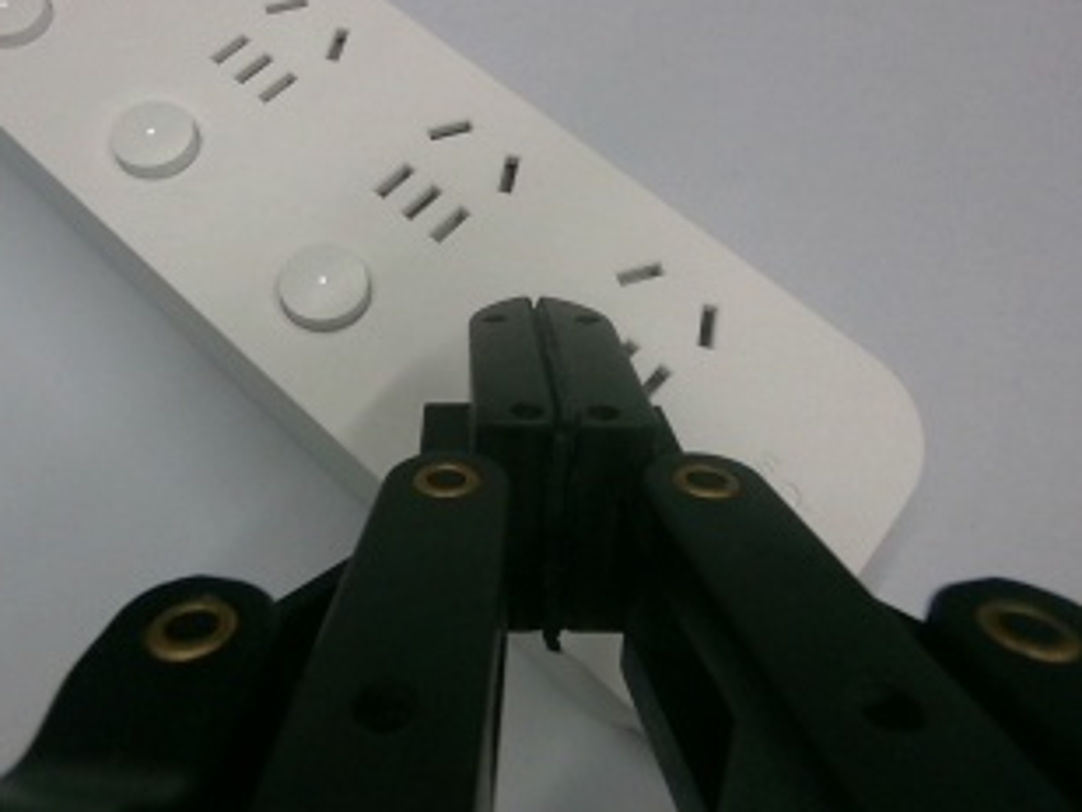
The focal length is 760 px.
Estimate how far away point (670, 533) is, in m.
0.070
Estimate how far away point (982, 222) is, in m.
0.167
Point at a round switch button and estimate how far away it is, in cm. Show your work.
Position in the image: (155, 138)
Edges: (110, 140), (197, 140)
Size in the image = 197 - 110 = 87 px
Real size: about 1.5 cm
Depth = focal length * real size / size in the image = 760 * 1.5 / 87 = 13.1 cm
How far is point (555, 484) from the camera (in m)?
0.081
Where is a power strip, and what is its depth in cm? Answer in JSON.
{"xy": [327, 190], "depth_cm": 13.0}
